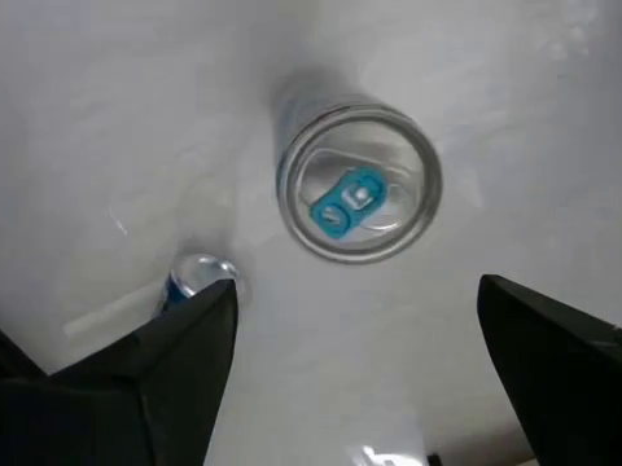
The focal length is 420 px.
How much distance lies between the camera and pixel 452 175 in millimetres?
273

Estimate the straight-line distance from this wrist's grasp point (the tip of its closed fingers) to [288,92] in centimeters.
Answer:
16.6

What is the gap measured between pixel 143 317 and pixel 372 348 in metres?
0.17

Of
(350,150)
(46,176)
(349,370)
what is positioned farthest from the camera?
(349,370)

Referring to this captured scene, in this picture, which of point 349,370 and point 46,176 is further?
point 349,370

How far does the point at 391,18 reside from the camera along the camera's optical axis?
0.23 metres

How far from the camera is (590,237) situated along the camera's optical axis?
30.5cm

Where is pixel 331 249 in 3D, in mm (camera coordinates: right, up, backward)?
(7, -5, -134)

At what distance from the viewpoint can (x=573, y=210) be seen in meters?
0.29

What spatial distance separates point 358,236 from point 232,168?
0.14 metres

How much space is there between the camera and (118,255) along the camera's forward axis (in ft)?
0.90

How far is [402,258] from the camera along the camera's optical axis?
0.972 feet

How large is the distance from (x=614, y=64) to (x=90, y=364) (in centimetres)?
31.5

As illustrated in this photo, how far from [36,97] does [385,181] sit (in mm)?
209

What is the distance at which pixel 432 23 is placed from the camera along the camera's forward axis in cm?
23.2

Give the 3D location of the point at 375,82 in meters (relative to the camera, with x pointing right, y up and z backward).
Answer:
(0.038, 0.088, -0.243)

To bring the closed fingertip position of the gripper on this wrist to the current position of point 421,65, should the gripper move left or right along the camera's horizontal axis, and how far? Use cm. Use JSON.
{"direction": "right", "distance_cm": 5.2}

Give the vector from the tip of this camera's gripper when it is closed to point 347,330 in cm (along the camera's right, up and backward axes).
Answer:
(1.6, -5.6, -21.0)

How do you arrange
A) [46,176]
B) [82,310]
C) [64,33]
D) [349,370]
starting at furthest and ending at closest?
[349,370] > [82,310] > [46,176] > [64,33]

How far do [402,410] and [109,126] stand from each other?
0.32 m

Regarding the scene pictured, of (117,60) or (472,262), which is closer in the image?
(117,60)

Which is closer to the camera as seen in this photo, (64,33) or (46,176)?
(64,33)

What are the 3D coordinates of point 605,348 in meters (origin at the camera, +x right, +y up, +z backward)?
(0.051, -0.020, -0.071)

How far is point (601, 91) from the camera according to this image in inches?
10.16

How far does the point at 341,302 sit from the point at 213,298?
223 mm

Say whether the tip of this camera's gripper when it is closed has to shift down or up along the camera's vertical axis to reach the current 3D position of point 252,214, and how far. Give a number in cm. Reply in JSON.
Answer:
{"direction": "up", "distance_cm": 3.0}

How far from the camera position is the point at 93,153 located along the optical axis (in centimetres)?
24.4
